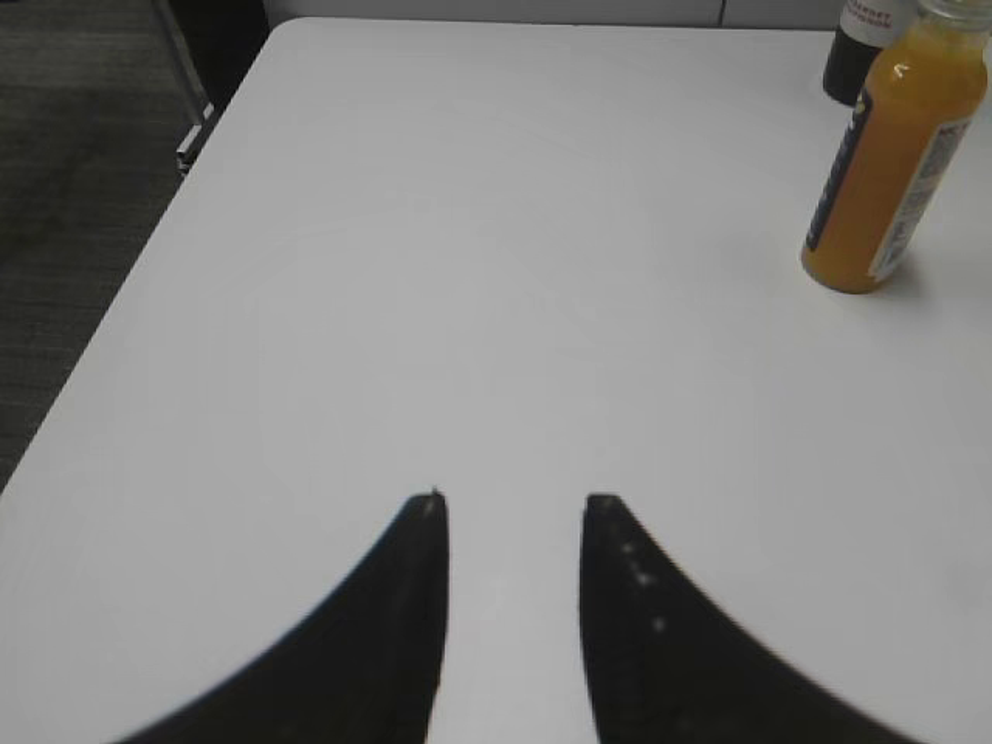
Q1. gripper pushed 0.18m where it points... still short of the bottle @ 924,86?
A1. Yep.

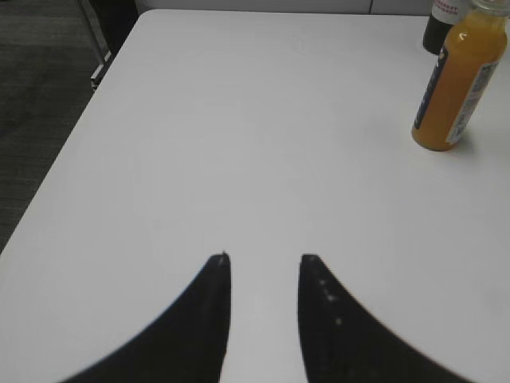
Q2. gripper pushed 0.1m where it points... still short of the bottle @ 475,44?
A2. Yep.

